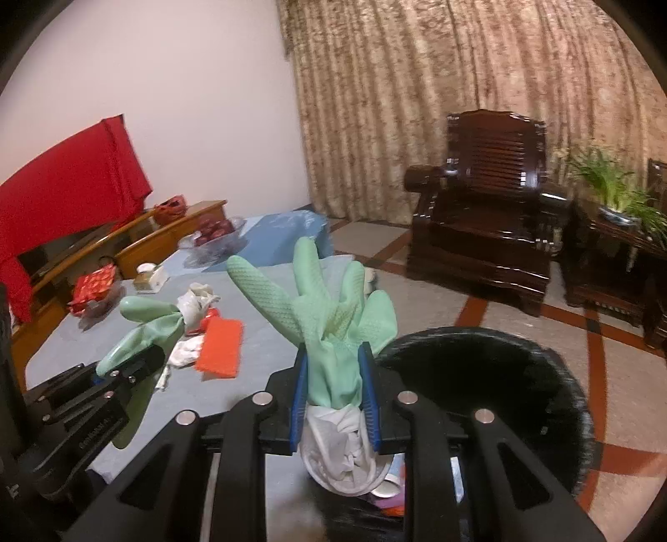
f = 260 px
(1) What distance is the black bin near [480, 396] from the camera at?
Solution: 13.4 inches
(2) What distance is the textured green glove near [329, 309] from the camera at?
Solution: 5.5 inches
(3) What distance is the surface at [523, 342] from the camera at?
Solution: 11.3 inches
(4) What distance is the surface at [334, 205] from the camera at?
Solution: 102.5 inches
